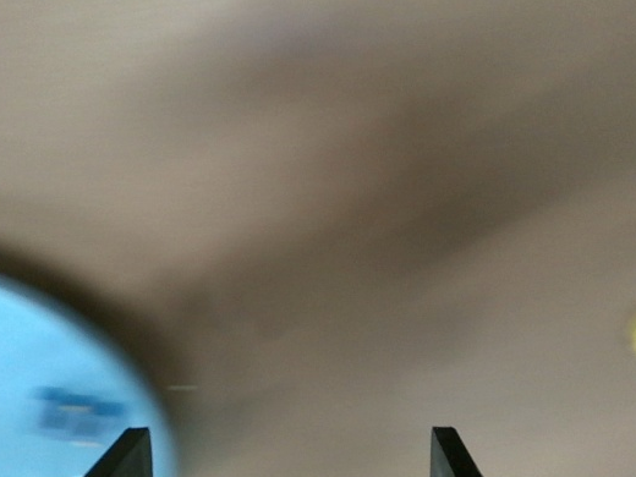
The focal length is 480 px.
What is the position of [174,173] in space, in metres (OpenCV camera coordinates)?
(-0.055, -0.025, 0.183)

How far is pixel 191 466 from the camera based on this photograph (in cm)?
24.7

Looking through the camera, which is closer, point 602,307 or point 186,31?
point 186,31

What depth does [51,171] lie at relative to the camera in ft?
0.592

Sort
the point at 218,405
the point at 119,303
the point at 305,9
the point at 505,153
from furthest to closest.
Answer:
the point at 218,405
the point at 119,303
the point at 505,153
the point at 305,9

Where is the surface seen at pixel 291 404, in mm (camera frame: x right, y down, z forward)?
(-13, 82, 231)

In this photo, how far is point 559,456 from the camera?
0.832 ft

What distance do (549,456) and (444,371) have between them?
91 millimetres

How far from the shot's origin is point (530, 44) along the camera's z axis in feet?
0.551

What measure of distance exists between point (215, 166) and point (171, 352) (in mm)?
91

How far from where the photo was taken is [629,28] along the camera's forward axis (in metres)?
0.167

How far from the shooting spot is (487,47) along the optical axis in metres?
0.168

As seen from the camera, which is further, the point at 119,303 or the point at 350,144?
the point at 119,303

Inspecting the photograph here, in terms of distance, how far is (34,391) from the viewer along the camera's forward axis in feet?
0.706

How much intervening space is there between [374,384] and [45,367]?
15.1 centimetres

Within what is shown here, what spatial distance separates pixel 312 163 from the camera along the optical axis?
183 mm

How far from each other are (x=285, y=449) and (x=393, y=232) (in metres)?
0.132
